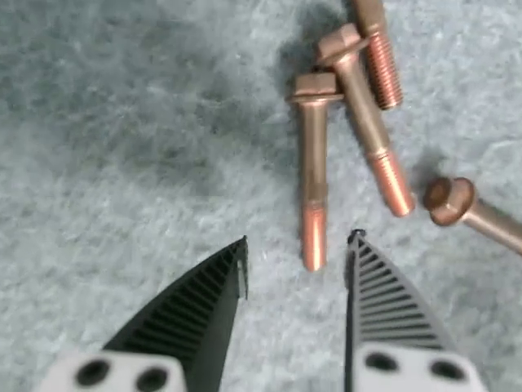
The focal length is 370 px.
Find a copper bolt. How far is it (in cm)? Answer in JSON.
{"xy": [339, 48], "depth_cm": 12.3}
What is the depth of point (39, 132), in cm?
13.1
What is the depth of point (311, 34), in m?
0.13
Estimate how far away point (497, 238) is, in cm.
15.0
